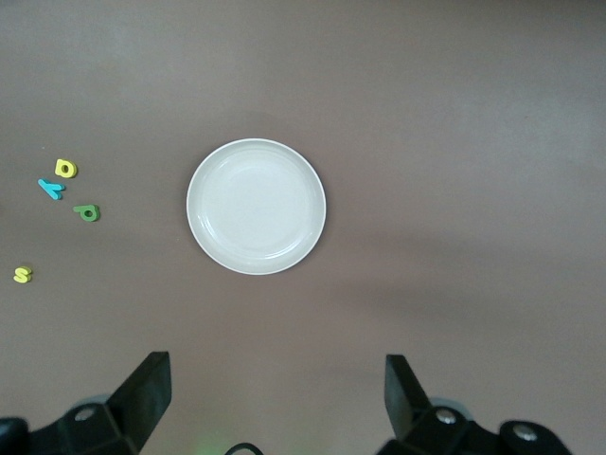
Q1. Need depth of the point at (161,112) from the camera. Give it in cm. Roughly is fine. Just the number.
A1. 52

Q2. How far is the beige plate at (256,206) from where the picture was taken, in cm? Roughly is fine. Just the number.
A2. 55

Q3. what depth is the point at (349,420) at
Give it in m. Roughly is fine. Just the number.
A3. 0.64

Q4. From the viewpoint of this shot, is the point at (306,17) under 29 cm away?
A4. No.

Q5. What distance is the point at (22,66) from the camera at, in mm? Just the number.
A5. 497

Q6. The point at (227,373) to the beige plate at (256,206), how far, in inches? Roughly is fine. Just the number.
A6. 12

